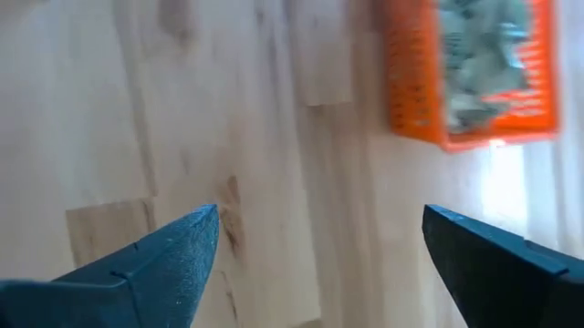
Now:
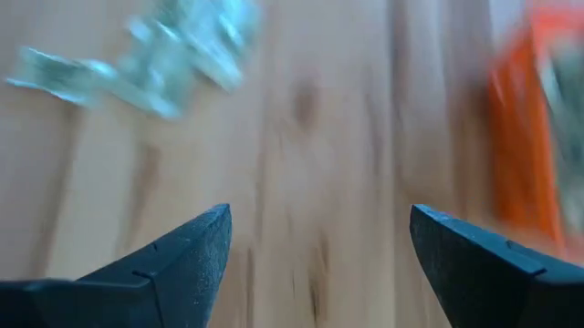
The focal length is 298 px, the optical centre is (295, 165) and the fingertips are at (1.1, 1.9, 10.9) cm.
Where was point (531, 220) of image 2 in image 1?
[422, 133]
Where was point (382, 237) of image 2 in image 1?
[290, 164]
